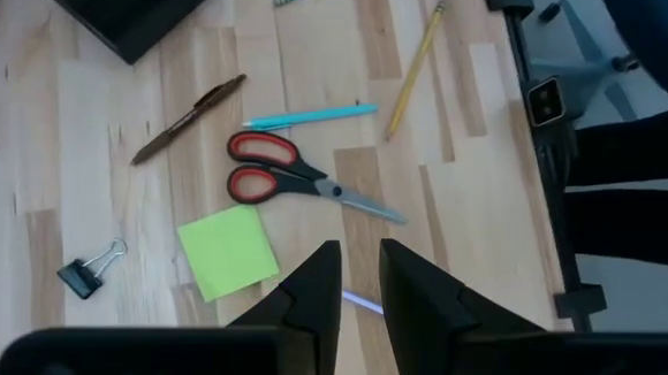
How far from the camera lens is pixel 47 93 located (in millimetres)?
359

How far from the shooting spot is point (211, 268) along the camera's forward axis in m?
0.351

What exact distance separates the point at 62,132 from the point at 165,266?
0.164 metres

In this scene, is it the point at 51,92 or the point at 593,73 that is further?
the point at 593,73

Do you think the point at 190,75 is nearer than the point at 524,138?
Yes

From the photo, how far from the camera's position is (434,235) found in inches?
15.53

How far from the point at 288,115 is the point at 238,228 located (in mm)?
126

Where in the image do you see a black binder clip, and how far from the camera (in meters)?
(85, 269), 0.333 meters

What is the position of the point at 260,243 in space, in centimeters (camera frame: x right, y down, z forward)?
(-7.1, 5.4, 36.2)

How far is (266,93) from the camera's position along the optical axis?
0.394 meters

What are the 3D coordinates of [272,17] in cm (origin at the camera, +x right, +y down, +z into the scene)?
(-6.8, -18.7, 41.1)

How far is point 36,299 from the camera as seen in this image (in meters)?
0.325

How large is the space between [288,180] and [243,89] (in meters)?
0.110

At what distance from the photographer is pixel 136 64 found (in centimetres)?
37.8

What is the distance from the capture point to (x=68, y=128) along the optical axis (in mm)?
356

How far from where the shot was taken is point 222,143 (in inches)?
14.84

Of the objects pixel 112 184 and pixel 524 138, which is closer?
pixel 112 184

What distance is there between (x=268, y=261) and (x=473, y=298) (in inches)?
12.16
